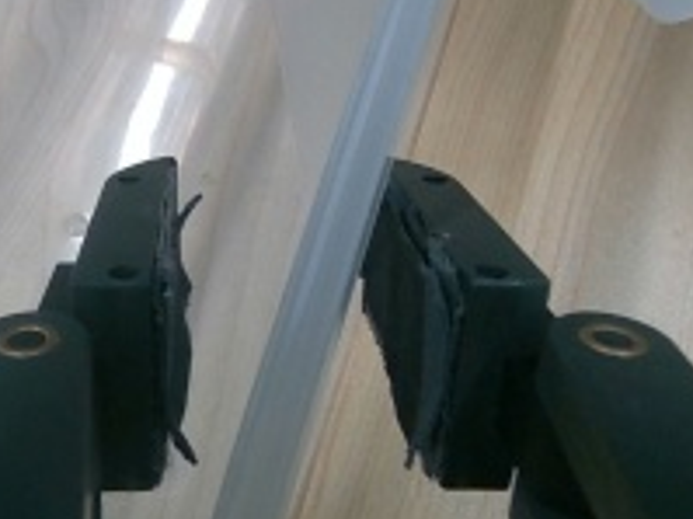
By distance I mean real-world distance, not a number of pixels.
**Work out how far the spot at pixel (33,193) is from the spot at pixel (221,189).**
Approximately 4.8 cm.

**What is the true 3D distance from the spot at pixel (214,50) to the spot at pixel (186,175)?**
Approximately 3.5 cm.

**Camera-to-spot at pixel (221,189) range?**
Approximately 17.7 cm.

**Say the depth of the spot at pixel (531,74).**
Approximately 18.5 cm.

**How far is the spot at pixel (513,210) from where the picture was taken?**
Approximately 17.5 cm.

**What depth would a depth sensor at the camera report for the spot at pixel (33,193)?**
Approximately 17.8 cm.

**Please tell me the depth of the spot at pixel (186,175) as seen from the camera.**
Approximately 17.8 cm.

**Find the distance between the spot at pixel (607,228) and the camera.**
Approximately 17.4 cm.

